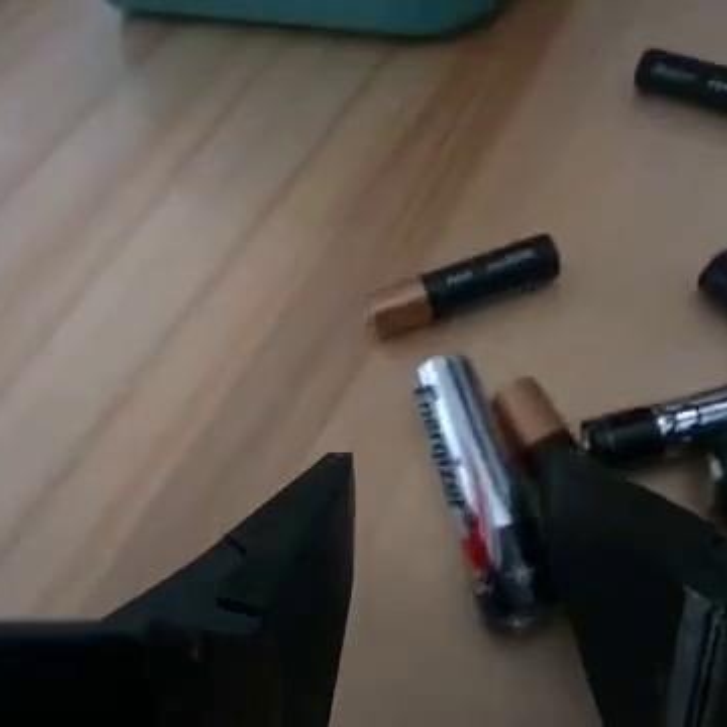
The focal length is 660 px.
Question: From end to end, how long is the silver battery @ (477, 477)? Roughly is fine.
Answer: Looks like 5cm.

